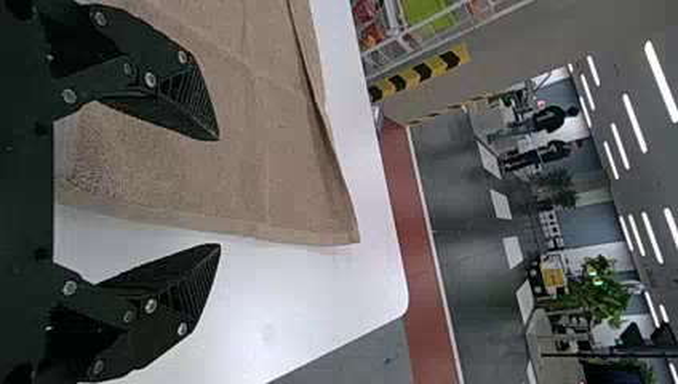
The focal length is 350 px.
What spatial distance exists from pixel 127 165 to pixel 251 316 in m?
0.167

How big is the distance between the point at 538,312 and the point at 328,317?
813.7 centimetres

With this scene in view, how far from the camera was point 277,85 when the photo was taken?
0.437 metres

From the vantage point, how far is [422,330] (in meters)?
2.536

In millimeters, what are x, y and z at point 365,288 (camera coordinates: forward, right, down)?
(487, 30, 138)

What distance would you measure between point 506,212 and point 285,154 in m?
7.696

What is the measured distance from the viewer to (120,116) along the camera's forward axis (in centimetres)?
26.0

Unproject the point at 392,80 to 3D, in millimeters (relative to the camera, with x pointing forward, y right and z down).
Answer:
(2449, 341, -775)

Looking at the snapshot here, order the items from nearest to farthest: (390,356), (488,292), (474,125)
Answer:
(390,356) < (488,292) < (474,125)

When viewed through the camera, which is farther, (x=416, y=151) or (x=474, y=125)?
(x=474, y=125)

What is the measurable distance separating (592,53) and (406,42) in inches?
53.36

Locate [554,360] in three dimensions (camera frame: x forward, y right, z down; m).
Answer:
(6.713, 4.095, 3.325)

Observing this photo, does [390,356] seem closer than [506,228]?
Yes

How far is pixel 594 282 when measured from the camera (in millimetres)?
7557

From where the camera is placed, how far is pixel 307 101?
485 mm

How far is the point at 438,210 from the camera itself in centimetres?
358.3

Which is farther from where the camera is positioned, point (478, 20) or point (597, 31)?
point (597, 31)

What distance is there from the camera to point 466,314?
11.400ft

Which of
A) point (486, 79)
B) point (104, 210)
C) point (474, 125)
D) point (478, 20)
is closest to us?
point (104, 210)

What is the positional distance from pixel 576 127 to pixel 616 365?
6.354 meters

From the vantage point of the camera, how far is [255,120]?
0.386 metres

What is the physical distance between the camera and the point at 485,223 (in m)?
5.323

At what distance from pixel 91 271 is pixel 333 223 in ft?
0.902
